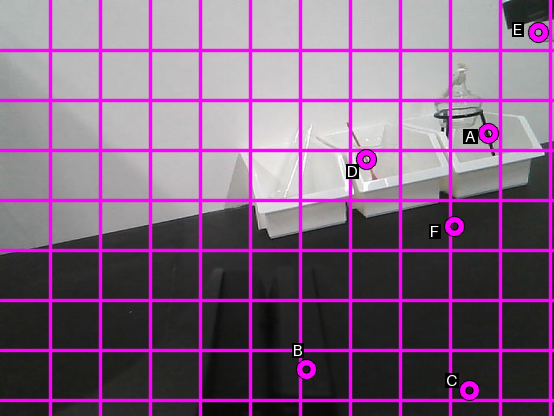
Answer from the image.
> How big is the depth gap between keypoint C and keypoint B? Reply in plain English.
25.6 cm behind.
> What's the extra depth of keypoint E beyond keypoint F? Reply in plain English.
29.2 cm.
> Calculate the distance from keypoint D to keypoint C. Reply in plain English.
It's about 55.0 cm.
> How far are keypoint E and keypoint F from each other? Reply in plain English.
It's about 56.7 cm.
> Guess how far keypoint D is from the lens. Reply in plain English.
83.8 cm from the camera.
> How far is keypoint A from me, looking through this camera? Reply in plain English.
I'd say 76.2 cm.
